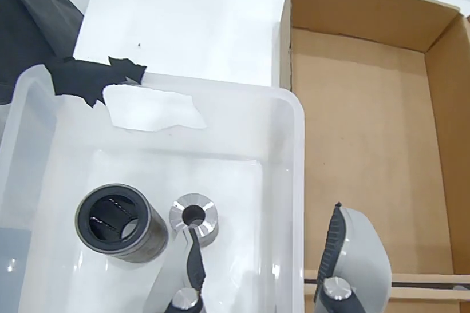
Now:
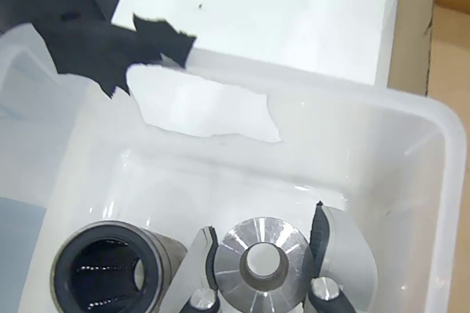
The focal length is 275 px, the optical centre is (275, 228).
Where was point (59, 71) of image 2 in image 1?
[56, 94]
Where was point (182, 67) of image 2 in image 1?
[139, 83]
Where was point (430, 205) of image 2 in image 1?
[291, 144]
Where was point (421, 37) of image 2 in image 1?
[288, 54]
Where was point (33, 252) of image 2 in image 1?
[32, 233]
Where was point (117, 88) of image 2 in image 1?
[97, 101]
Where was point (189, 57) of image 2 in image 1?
[143, 78]
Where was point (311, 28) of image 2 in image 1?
[222, 54]
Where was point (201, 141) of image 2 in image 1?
[153, 135]
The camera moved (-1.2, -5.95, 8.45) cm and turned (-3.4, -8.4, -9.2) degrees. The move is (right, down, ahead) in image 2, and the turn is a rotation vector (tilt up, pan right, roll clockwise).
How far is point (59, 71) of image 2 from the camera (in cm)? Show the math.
Same point in image 1: (56, 94)
Lens distortion: too large to triangulate
Estimated depth ≈ 12.2 cm
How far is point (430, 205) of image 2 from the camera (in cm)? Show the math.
Same point in image 1: (291, 144)
Lens distortion: small
With the camera's turn undone = (291, 144) rotated by (3.4, 8.4, 9.2) degrees = (348, 131)
Parallax in x = 348 − 430 = -82 px
Pixels from centre = 348 − 275 = 73 px
Depth = (focal length × move right − pixels from centre × move ahead) / parallax = (275 × (-1.2) − 73 × 8.45) / (-82) = (-330 − 616.85) / (-82) = -946.85 / (-82) = 11.5 cm
